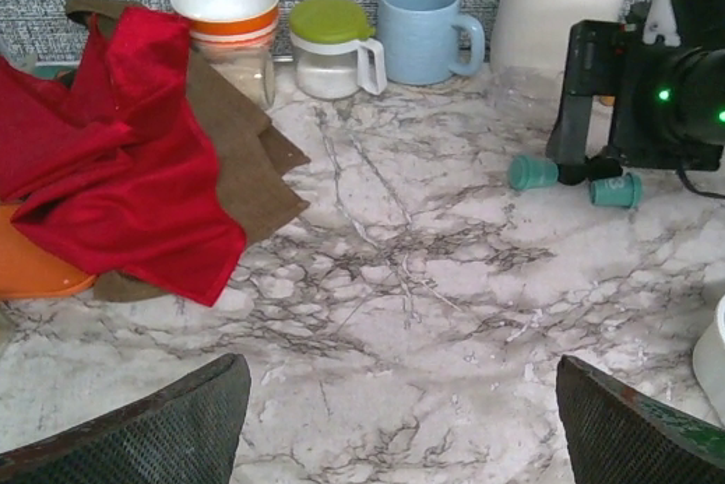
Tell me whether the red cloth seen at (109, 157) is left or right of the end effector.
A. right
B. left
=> B
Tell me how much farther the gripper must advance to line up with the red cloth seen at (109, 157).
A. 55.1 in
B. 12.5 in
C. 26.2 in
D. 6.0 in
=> B
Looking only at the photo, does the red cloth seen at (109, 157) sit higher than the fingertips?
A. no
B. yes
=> B
